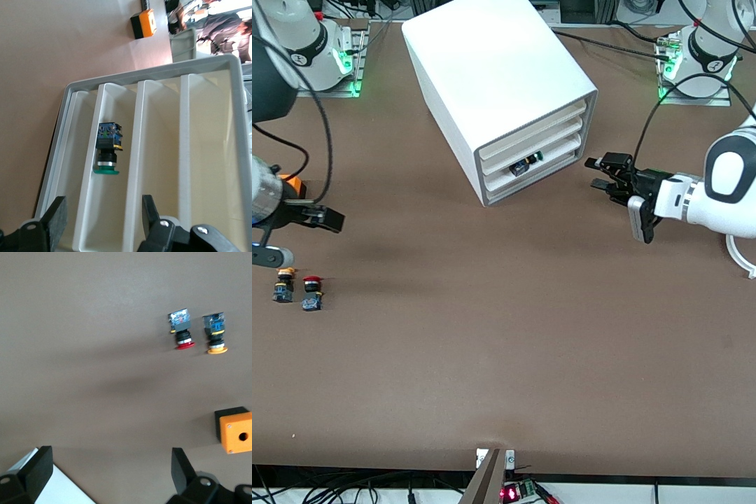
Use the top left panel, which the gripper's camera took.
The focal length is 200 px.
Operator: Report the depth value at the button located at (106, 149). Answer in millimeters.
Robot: Approximately 306 mm.
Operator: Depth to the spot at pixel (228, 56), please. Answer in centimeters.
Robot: Approximately 28 cm.
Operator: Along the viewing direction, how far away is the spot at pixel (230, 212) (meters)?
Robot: Approximately 0.23 m.
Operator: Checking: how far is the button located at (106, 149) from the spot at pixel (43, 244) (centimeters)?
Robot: Approximately 22 cm.
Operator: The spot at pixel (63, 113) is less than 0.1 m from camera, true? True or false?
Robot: False.
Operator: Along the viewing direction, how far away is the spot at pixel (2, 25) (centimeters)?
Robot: Approximately 27 cm.
